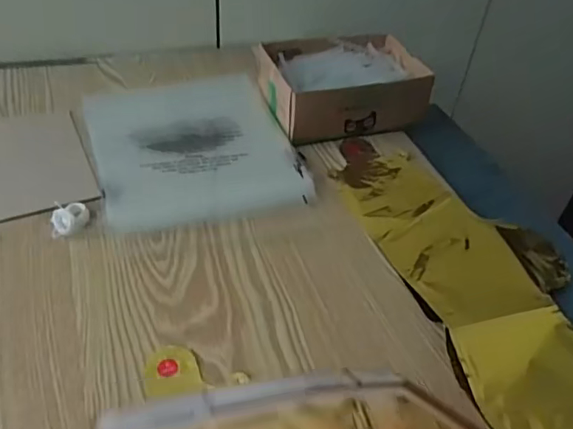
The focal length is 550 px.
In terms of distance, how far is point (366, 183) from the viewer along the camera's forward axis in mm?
598

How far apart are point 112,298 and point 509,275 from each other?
357 mm

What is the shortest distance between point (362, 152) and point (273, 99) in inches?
4.96

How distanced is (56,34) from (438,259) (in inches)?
21.95

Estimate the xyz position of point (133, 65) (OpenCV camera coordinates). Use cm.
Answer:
(-21.1, -20.5, 76.0)

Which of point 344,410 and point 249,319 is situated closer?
point 344,410

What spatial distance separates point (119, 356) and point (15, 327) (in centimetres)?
8.8

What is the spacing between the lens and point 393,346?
1.472 ft

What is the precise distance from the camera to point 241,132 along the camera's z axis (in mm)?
643

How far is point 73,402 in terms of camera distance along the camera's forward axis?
39.8cm

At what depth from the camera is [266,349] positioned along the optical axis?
17.31 inches

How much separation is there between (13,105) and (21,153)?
3.82 inches

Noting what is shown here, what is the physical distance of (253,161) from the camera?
1.994ft

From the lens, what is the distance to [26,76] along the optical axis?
712mm

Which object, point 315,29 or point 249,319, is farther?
point 315,29

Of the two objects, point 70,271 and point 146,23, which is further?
point 146,23

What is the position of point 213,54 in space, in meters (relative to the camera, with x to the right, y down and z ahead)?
(-0.110, -0.240, 0.821)

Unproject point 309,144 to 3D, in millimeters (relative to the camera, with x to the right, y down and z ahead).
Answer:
(28, -83, 648)

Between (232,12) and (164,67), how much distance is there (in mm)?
136

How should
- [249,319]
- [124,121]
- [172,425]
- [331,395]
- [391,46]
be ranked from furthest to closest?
[391,46] → [124,121] → [249,319] → [331,395] → [172,425]

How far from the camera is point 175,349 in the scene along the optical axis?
43.5 centimetres

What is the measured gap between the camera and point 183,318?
0.458 meters

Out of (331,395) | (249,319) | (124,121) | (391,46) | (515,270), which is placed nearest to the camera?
(331,395)
